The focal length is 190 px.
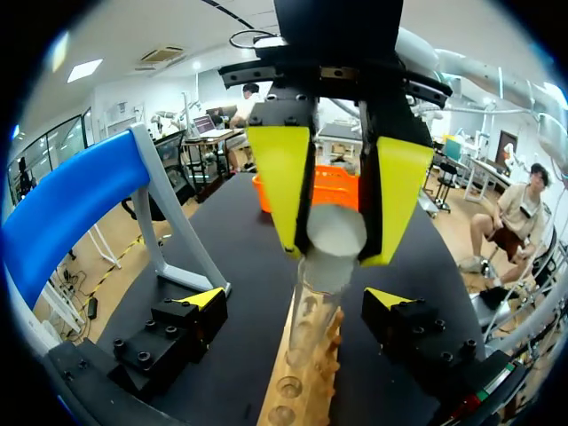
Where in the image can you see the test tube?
(332, 239)

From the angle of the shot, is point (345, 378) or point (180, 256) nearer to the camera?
point (345, 378)

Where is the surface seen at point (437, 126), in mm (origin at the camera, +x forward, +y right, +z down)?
(3803, 4288, -2824)

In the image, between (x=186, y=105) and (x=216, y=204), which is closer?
(x=216, y=204)

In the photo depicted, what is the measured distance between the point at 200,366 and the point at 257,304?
5.36 inches

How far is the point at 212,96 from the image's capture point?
4.51 m

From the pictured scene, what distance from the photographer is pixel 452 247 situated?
1.46 m

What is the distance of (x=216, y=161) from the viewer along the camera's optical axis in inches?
93.67

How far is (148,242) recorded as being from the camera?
0.795ft

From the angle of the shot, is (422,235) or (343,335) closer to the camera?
(343,335)

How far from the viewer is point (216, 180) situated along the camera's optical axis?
2340mm

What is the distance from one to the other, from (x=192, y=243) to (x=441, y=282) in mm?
450

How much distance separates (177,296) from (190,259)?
9.2cm

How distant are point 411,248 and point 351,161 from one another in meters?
3.17

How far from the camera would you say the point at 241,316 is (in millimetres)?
250

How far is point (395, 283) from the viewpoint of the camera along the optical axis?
0.974 feet

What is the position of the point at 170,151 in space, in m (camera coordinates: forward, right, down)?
(1.024, -0.834, -0.481)

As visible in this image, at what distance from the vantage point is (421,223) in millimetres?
452
